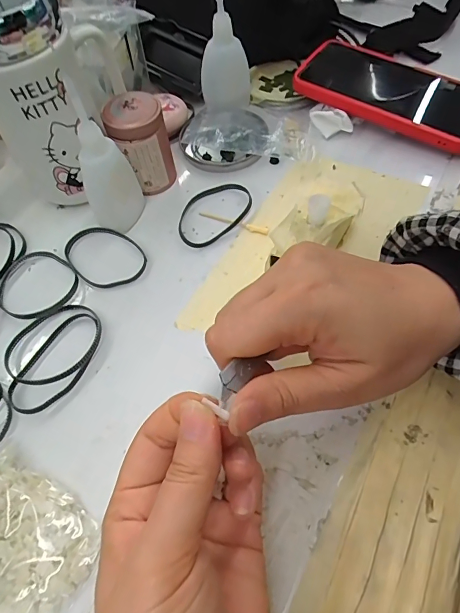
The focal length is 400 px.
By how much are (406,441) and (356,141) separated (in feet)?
0.862

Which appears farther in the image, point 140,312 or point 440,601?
point 140,312

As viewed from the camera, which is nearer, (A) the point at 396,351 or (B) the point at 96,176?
(A) the point at 396,351

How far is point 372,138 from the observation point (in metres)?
0.359

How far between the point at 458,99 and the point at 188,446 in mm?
377

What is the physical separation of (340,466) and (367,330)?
96 millimetres

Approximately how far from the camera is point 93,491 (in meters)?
0.222

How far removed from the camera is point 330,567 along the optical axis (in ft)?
0.629

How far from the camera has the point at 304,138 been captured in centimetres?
34.8

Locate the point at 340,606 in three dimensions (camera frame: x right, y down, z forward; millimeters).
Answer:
(51, 137, 181)

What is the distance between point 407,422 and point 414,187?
197mm

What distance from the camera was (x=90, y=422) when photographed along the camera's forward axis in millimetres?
243

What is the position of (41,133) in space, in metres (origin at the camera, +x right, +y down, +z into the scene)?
(-0.132, -0.121, 0.282)

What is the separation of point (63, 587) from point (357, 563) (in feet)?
0.471

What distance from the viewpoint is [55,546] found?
7.90 inches

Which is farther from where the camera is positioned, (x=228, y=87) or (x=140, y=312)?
(x=228, y=87)

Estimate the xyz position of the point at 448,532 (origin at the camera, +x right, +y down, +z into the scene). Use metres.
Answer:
(0.109, 0.113, 0.196)

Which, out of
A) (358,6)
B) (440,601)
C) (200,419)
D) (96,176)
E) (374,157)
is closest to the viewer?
(200,419)

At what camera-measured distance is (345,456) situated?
22.2 cm

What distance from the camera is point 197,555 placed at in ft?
0.446

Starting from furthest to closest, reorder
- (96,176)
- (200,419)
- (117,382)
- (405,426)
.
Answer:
(96,176), (117,382), (405,426), (200,419)

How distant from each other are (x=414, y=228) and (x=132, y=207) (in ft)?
0.679

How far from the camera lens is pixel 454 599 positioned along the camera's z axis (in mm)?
184
